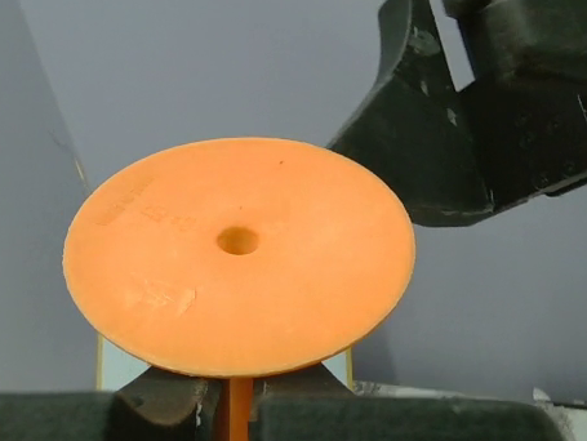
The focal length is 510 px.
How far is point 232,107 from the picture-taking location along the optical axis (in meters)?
0.668

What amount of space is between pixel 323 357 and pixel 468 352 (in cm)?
70.1

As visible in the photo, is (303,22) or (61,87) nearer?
(303,22)

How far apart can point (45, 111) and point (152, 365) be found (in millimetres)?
771

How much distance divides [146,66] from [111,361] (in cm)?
40.2

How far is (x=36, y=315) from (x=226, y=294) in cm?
74.2

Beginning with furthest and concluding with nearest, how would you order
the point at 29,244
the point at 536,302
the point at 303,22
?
the point at 29,244
the point at 536,302
the point at 303,22

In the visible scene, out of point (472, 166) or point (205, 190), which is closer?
point (205, 190)

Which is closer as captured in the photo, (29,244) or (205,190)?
(205,190)

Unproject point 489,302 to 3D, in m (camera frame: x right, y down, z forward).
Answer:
(0.261, 0.110, 0.679)

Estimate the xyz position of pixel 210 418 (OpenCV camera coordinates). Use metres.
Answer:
(-0.012, 0.028, 0.069)

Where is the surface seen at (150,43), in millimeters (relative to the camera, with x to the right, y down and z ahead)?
(-188, -232, 662)

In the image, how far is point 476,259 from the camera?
0.658 metres

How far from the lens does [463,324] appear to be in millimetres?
706

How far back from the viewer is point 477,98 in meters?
0.187

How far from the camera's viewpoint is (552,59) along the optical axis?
0.088 meters

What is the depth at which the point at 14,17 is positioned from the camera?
2.300ft

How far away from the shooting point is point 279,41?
0.605 metres

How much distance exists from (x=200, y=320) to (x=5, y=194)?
0.706 meters

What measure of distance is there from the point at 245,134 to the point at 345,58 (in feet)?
0.554

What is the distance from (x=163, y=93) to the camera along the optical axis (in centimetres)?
69.2

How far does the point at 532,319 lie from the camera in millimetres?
669

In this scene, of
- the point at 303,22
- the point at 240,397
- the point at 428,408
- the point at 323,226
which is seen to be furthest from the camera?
the point at 303,22
